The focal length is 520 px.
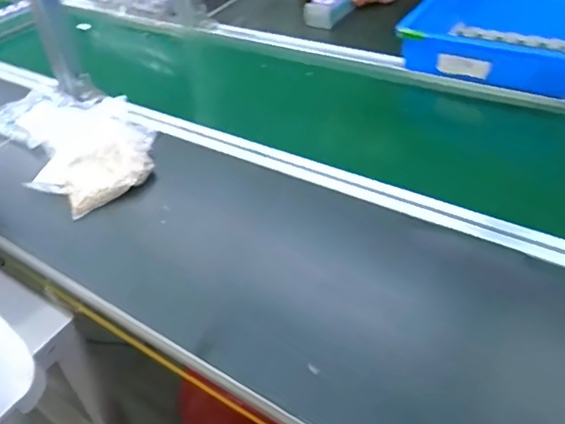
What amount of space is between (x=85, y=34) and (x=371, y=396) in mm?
1089

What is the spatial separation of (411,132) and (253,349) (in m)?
0.48

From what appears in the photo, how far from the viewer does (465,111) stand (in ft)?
3.04

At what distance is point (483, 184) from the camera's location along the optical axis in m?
0.91

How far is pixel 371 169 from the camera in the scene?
1.03m

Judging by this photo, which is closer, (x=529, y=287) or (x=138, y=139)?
(x=529, y=287)

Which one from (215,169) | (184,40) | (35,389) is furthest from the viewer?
(184,40)

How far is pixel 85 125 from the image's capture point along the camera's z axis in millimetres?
765

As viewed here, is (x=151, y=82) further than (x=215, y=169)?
Yes

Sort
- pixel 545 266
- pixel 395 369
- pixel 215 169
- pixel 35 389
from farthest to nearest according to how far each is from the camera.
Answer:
pixel 215 169
pixel 395 369
pixel 545 266
pixel 35 389

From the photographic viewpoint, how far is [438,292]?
29.40 inches

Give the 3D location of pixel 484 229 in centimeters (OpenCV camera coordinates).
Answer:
(26.1, 2.2, 70.7)

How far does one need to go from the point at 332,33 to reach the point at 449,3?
0.31 metres

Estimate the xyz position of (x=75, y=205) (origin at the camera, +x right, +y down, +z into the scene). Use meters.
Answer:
(-0.290, -0.009, 0.707)

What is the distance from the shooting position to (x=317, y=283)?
33.47 inches

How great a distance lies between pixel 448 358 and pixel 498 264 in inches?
5.48

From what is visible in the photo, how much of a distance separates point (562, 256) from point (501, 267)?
7.3 cm

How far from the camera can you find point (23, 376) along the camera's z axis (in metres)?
0.55

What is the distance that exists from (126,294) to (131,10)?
697 millimetres

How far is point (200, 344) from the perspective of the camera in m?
0.90

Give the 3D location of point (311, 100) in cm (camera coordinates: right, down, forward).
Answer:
(5.7, -22.4, 104.8)

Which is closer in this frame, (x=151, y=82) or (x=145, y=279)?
(x=145, y=279)

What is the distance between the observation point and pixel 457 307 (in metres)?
0.73
